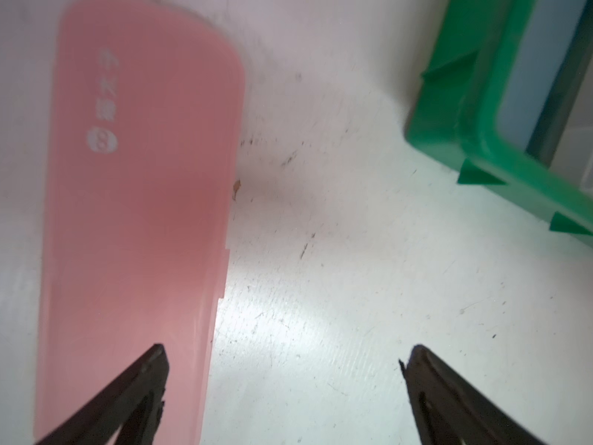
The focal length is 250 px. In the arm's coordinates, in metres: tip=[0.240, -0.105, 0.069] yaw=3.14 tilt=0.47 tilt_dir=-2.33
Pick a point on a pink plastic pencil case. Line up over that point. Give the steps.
Pink plastic pencil case: at (145, 119)
Where the gripper would land: (253, 293)
Error right in the image ≈ -0.050 m
Error up in the image ≈ 0.090 m
Image right, in the arm's axes = (cos(yaw), sin(yaw)) = (cos(3.14), sin(3.14)) = (-1.000, 0.002)
Image up, in the arm's axes = (-sin(yaw), cos(yaw)) = (-0.002, -1.000)
Move = error right * image right + error up * image up = -0.050 * (-1.000, 0.002) + 0.090 * (-0.002, -1.000) = (0.050, -0.090) m
Goal = tip + move = (0.240, -0.105) + (0.050, -0.090) = (0.290, -0.195) m
Length of the move = sqrt(0.050^2 + (-0.090)^2) = 0.103 m
Lined up already (within 0.02 m)? 0.103 >= 0.02, so no
